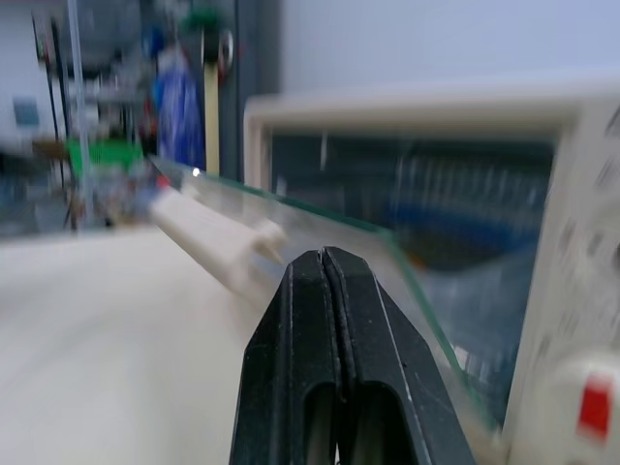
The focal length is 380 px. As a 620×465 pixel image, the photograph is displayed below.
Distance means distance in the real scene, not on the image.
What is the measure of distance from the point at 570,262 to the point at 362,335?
132 millimetres

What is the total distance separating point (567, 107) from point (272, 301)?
0.463ft

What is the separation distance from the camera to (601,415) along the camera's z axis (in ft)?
0.475

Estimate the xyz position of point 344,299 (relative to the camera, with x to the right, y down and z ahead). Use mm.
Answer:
(7, 12, 70)

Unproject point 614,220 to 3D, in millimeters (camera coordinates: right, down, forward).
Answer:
(113, -4, 138)

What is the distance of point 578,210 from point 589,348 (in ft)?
0.178

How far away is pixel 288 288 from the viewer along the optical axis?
75 mm

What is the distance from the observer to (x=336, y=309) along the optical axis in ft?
0.225

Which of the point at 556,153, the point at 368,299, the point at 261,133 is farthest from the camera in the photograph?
the point at 261,133

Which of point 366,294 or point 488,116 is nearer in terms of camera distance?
point 366,294

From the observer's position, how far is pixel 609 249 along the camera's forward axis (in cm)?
14.0

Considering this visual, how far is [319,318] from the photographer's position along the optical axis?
0.222 feet

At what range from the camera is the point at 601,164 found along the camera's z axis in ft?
0.453

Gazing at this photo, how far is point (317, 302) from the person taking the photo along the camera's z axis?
0.071 m

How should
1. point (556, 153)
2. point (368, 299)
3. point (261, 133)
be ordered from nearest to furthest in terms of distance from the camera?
point (368, 299)
point (556, 153)
point (261, 133)

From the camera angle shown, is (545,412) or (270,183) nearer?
(545,412)

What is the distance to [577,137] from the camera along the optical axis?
143 millimetres

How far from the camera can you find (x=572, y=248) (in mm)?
151

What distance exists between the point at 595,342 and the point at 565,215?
0.167 ft

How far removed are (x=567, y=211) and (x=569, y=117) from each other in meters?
0.036

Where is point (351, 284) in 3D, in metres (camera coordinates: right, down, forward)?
(0.009, 0.010, 0.074)
